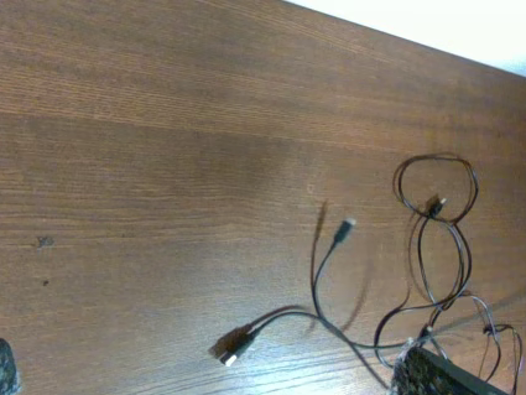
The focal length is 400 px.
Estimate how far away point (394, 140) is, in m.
0.516
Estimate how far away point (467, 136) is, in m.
0.594
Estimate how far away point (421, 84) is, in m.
0.541
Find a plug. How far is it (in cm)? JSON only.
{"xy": [244, 339], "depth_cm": 41.3}
